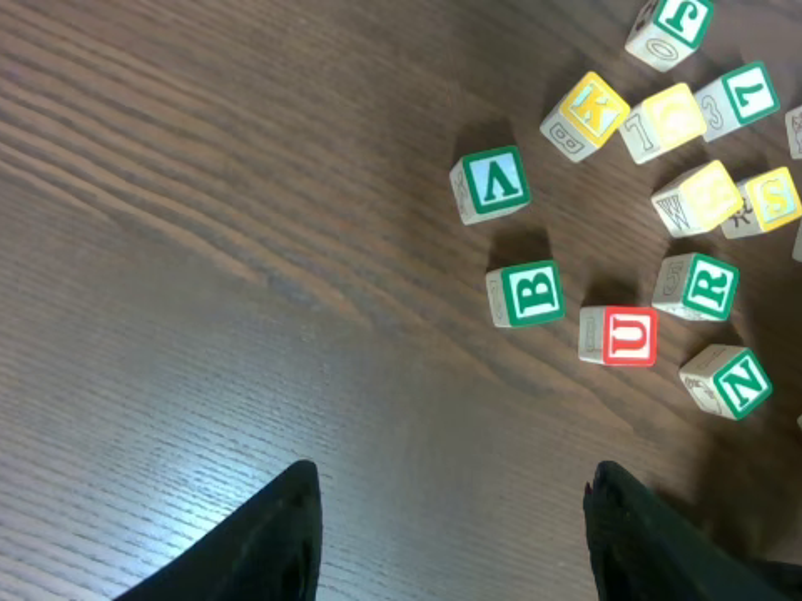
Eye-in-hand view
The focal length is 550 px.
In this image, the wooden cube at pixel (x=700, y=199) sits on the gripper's right.
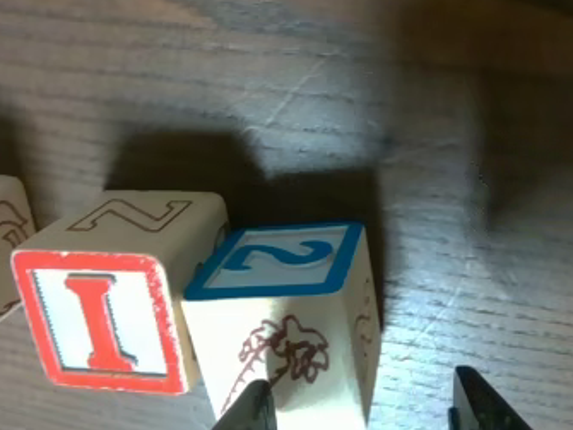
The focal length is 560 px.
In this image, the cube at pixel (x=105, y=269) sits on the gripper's left.
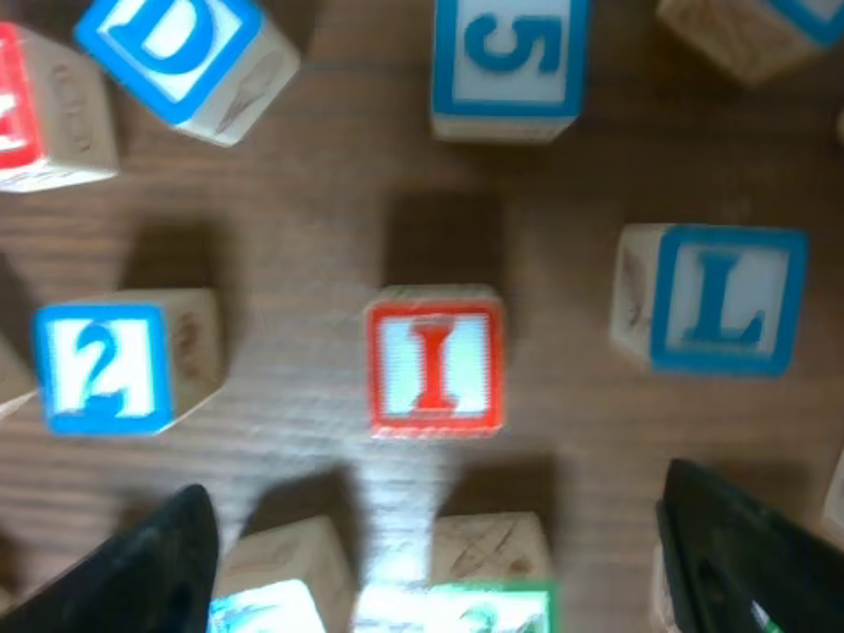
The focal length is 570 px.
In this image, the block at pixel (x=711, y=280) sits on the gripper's right.
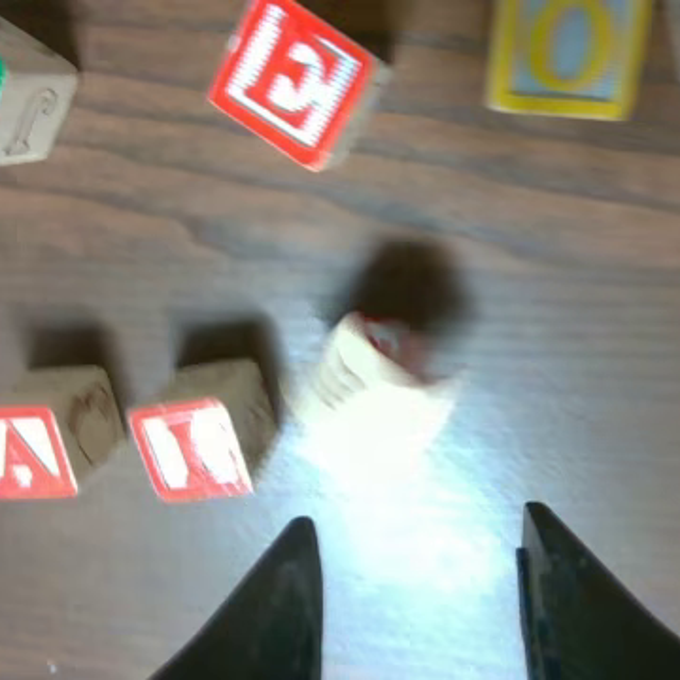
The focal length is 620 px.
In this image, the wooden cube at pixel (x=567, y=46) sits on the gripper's right.
